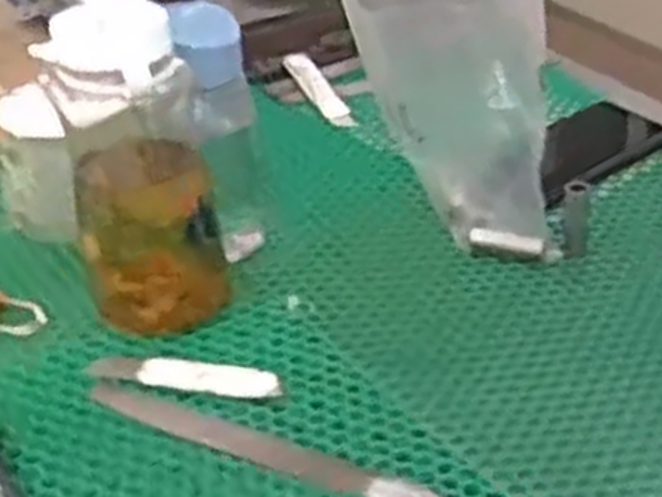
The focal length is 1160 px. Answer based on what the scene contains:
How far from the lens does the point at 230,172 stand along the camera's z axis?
0.726m

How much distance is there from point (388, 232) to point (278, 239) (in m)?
0.073

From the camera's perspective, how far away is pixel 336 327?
688 millimetres

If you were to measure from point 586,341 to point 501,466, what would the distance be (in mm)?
124

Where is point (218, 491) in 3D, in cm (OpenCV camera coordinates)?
(-5.4, 11.9, 57.5)

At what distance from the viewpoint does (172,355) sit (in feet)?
2.188

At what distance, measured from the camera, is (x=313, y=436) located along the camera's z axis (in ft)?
1.983

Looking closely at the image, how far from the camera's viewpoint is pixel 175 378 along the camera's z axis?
25.53 inches

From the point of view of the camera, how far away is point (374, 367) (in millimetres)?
656

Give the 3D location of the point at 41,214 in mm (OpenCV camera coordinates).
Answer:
(-180, -21, 763)

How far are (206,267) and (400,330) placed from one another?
11.8 cm

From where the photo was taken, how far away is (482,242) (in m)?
0.754

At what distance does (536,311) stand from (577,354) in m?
0.048

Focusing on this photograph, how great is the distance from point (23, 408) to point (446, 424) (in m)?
0.225

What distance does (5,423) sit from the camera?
63.2cm

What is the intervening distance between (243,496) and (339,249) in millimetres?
231

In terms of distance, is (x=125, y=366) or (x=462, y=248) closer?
(x=125, y=366)

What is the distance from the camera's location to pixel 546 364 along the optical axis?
65.4 cm

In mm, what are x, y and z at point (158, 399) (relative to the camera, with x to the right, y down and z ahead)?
(-91, 81, 637)
